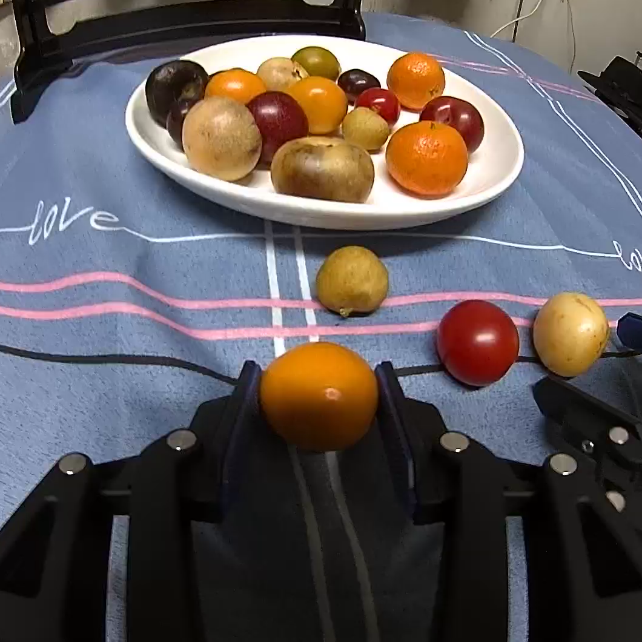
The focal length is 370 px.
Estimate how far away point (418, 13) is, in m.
0.831
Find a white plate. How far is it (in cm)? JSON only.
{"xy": [495, 163], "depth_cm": 20.0}
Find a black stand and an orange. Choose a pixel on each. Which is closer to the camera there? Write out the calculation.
Black stand: at (48, 54), depth ≈ 26.5 cm
Orange: at (317, 393), depth ≈ 9.7 cm
Compare the depths: 9.7 < 26.5
Closer: orange
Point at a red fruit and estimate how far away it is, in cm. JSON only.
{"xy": [478, 344], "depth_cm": 12.1}
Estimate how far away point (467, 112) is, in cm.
19.4
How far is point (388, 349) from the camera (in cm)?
14.1
